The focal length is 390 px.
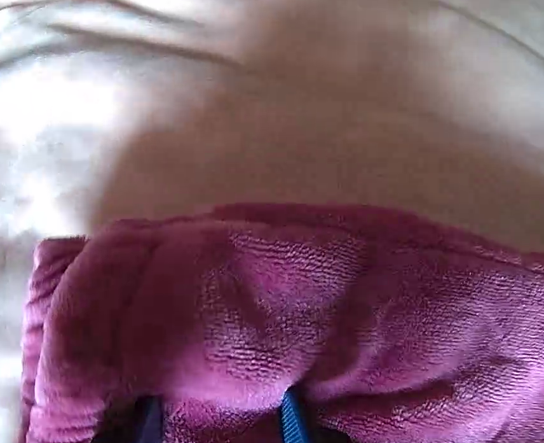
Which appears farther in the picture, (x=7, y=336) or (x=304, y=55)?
(x=304, y=55)

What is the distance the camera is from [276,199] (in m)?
0.18

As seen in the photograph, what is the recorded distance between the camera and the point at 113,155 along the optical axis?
0.18 m

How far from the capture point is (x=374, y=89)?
211 millimetres

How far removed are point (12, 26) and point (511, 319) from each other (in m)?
0.34

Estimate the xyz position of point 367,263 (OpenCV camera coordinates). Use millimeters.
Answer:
(29, 12, 116)

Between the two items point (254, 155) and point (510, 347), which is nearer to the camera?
point (510, 347)

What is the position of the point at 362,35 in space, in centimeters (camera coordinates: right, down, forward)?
(6.0, -12.0, 22.5)

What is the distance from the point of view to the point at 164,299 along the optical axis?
104 millimetres

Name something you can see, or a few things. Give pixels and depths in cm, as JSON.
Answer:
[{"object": "magenta fleece pants", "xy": [448, 361], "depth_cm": 10.9}, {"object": "pale pink bed", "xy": [288, 87], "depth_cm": 20.6}]

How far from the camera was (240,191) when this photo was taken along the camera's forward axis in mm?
182

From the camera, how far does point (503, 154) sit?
209 millimetres

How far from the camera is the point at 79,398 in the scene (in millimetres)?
91

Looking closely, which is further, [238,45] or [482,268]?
[238,45]

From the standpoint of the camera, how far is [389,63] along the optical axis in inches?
8.71

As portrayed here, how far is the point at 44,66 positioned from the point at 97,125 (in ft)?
0.22

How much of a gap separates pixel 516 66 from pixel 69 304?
0.34m

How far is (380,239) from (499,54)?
24.6cm
